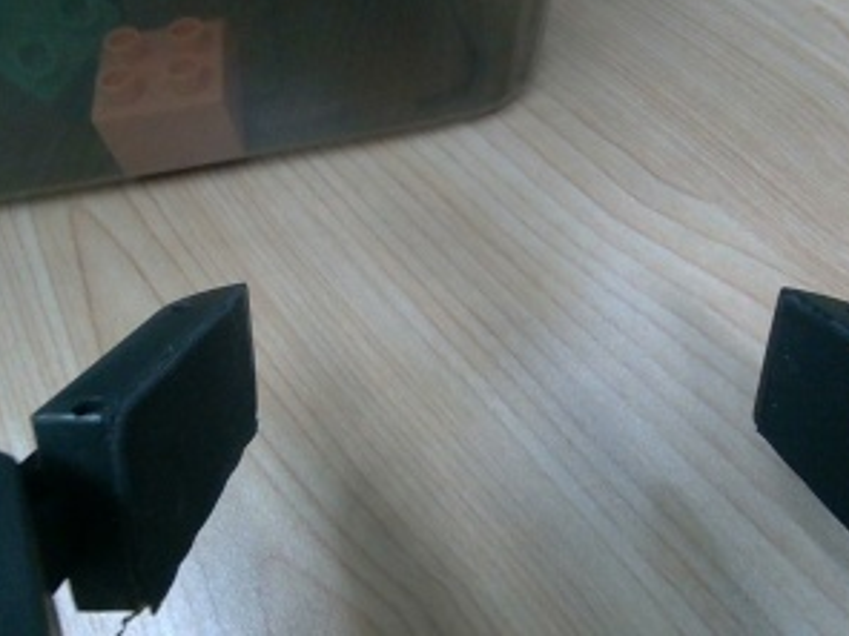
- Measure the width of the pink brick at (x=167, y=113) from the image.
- 0.033 m
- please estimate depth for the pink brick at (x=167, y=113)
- 0.150 m
